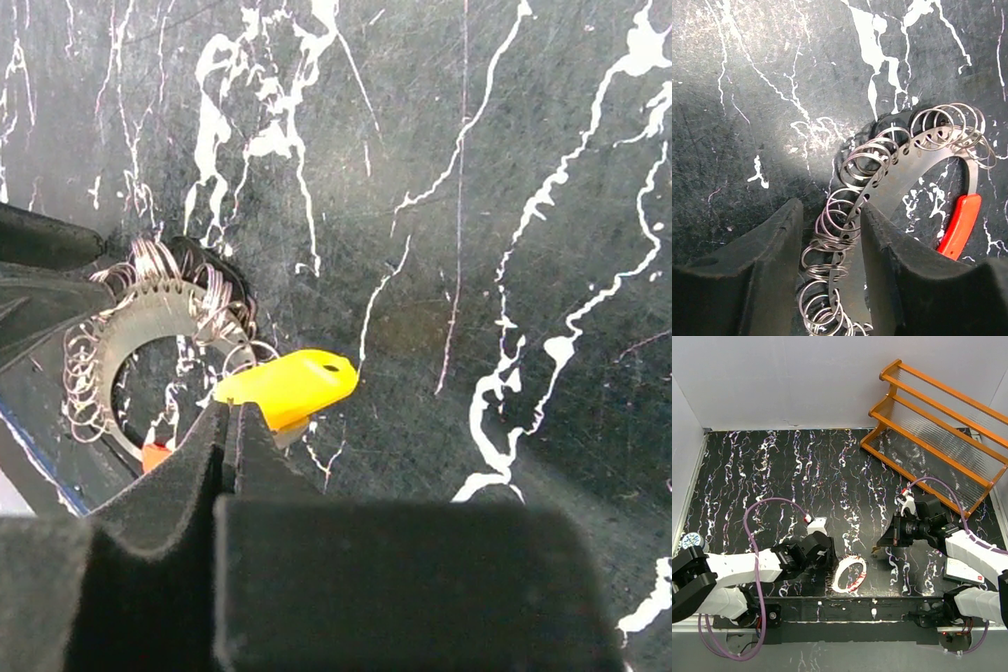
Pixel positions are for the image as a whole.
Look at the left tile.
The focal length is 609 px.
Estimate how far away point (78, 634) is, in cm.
3.4
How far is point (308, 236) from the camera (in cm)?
20.2
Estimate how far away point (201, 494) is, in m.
0.085
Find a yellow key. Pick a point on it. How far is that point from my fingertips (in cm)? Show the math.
Where the fingertips would meet: pixel (230, 414), depth ≈ 14.9 cm
Yellow key: pixel (292, 382), depth ≈ 16.9 cm
Forward = object depth − fingertip depth = 16.9 − 14.9 = 2.0 cm
Right of the fingertips ≈ 1.6 cm
Down from the fingertips ≈ -0.6 cm
Total distance = √(forward² + right² + down²) = √(2.0² + 1.6² + (-0.6)²) = 2.6 cm
